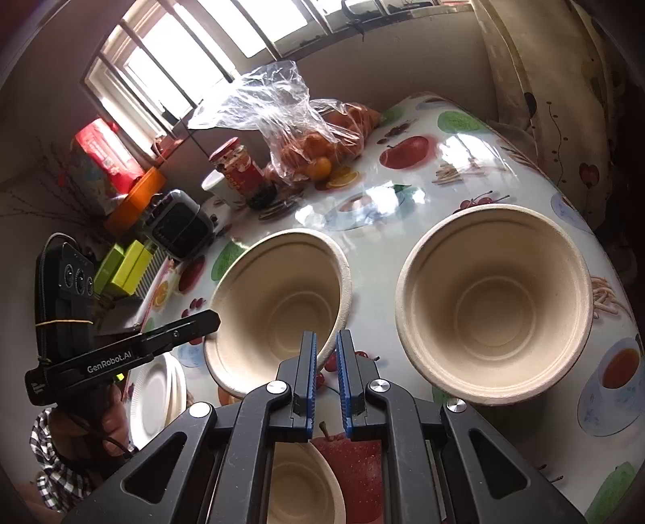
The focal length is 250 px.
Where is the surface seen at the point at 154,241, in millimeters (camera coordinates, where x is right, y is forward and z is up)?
(-345, 422, 66)

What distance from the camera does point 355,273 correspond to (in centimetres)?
24.7

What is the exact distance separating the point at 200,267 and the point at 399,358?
0.399 metres

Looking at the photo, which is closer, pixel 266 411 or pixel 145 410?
pixel 266 411

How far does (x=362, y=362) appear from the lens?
0.095 meters

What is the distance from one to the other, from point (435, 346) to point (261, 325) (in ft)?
0.473

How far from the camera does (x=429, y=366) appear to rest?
120 millimetres

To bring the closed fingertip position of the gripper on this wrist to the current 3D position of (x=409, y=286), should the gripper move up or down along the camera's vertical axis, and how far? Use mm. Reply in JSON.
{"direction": "up", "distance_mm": 28}

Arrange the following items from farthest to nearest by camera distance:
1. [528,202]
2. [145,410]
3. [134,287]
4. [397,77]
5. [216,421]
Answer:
[134,287], [397,77], [145,410], [528,202], [216,421]

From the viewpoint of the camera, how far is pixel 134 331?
53.0 centimetres

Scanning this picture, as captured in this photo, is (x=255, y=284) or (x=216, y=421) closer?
(x=216, y=421)

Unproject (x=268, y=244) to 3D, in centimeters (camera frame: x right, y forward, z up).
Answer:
(-4.6, 20.7, 2.4)

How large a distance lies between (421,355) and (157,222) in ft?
1.607

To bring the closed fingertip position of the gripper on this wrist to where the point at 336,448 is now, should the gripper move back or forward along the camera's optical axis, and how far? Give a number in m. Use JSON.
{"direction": "forward", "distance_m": 0.026}

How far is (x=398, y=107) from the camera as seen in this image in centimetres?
42.2

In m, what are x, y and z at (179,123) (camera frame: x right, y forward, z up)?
(-0.440, 0.568, 0.462)

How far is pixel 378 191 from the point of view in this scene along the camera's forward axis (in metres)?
0.304

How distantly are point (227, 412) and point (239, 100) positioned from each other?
1.624ft

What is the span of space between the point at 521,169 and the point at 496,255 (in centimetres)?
14.2

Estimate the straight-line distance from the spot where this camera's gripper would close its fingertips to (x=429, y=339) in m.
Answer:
0.069

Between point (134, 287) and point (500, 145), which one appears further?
point (134, 287)

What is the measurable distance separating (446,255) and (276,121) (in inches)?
14.60

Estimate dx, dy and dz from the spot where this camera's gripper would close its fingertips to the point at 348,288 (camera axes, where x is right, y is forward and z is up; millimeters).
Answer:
(14, 13, 28)

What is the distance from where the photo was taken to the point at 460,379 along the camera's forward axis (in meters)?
0.113

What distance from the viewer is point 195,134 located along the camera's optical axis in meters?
0.593

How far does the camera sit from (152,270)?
23.29 inches

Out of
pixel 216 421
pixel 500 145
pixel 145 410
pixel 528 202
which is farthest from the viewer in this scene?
pixel 145 410
